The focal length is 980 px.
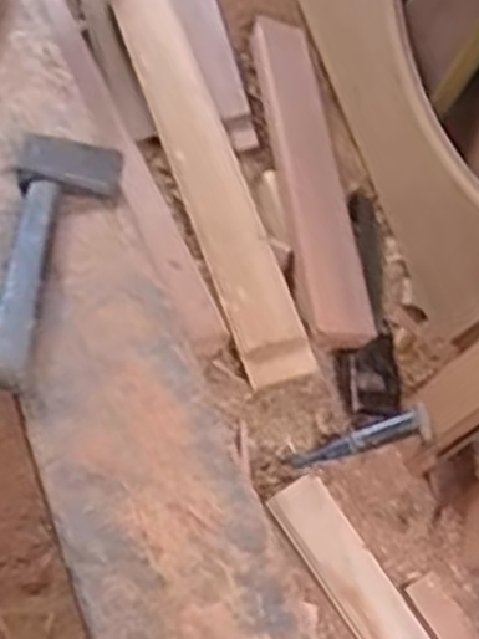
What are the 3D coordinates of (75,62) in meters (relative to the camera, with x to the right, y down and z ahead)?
(-0.236, -0.367, 1.472)

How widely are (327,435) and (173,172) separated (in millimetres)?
429

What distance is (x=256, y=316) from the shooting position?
128.0cm

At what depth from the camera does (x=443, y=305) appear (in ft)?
4.47

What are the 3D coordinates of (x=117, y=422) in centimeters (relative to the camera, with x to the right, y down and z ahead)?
(-11.7, 9.8, 93.2)

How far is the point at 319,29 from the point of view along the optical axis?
1533 millimetres

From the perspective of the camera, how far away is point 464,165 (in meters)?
1.40

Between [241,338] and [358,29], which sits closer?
[241,338]

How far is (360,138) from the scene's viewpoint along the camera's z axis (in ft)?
4.80

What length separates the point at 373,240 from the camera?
1423 millimetres

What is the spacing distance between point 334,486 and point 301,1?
77.1cm

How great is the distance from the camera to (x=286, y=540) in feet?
3.67

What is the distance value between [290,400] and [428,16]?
1.903 feet

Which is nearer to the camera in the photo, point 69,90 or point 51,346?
point 51,346

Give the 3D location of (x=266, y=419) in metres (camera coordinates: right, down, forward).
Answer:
(0.035, 0.128, 1.240)

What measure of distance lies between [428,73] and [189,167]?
36.8 cm

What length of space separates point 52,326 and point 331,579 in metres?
0.43

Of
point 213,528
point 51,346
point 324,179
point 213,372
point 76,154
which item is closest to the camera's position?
point 213,528

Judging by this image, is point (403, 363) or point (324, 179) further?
point (324, 179)

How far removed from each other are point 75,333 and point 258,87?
0.66 m

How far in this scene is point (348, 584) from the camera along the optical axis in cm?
112.4

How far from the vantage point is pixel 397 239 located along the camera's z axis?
1.42 meters

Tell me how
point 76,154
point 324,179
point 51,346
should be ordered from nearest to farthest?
1. point 51,346
2. point 76,154
3. point 324,179
